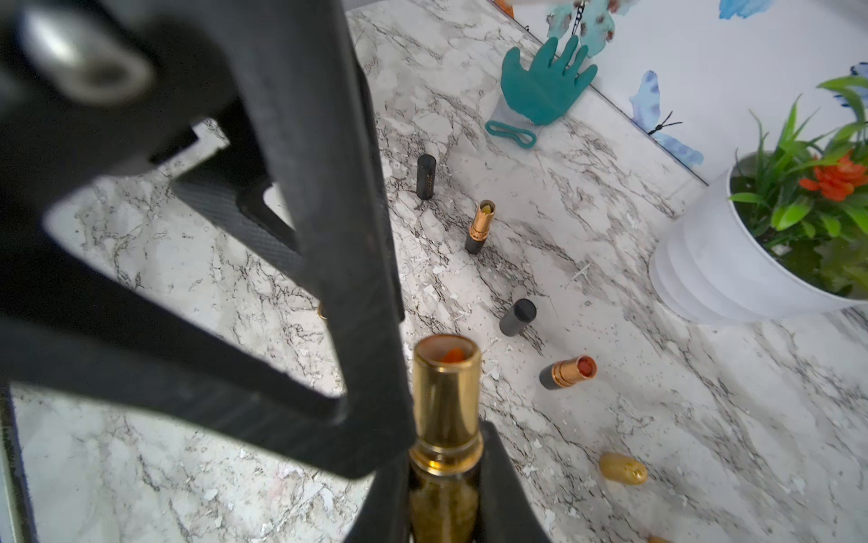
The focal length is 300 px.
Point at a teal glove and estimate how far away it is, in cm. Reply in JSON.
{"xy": [540, 91], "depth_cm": 42.1}
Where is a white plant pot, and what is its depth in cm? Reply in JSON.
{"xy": [719, 279], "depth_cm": 24.8}
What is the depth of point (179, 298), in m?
0.275
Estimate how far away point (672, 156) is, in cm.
45.0
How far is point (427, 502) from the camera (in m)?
0.069
